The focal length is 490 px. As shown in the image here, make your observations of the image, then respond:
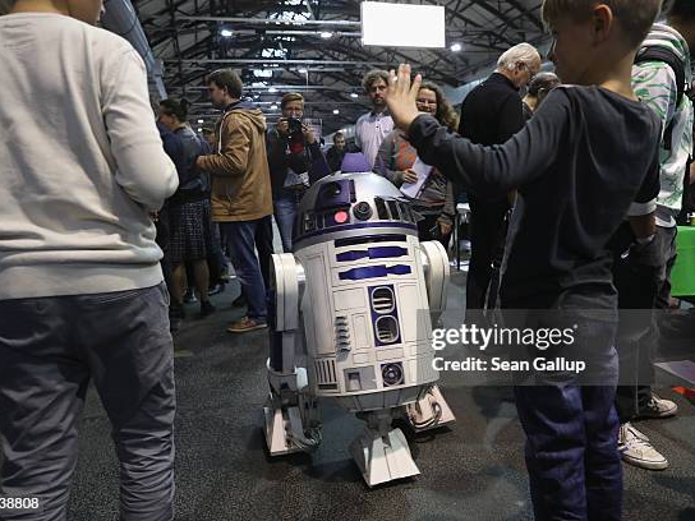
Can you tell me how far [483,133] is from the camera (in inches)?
84.0

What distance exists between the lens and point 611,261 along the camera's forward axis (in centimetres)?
96

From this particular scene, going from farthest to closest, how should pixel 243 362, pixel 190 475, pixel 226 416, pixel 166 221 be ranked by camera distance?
pixel 166 221 > pixel 243 362 > pixel 226 416 > pixel 190 475

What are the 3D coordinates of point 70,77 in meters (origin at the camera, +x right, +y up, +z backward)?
(-0.47, 0.31, -0.83)

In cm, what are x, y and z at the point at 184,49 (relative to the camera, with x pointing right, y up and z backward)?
(-434, 563, -1299)

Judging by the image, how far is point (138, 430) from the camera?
979 millimetres

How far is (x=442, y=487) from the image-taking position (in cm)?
159

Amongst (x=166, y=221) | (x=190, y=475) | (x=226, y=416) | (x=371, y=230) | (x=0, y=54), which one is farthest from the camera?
(x=166, y=221)

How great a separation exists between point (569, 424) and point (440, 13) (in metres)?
6.96

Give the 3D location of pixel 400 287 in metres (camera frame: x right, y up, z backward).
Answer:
(0.15, -0.08, -1.40)

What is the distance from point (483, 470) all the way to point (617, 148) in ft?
4.03

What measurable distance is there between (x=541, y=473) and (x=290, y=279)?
0.82m

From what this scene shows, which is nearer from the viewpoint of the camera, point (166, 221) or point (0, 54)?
point (0, 54)

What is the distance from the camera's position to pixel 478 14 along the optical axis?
430 inches

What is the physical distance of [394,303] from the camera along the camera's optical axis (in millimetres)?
1385

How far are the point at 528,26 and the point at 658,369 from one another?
10.1 meters

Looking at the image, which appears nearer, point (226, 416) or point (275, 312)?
point (275, 312)

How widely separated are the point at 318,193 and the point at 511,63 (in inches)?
48.4

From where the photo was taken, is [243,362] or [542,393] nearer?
[542,393]

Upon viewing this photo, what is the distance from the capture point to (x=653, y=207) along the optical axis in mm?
1178

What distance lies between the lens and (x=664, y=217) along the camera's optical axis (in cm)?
154

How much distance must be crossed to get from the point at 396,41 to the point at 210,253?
4459 millimetres

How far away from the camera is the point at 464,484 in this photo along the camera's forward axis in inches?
62.9
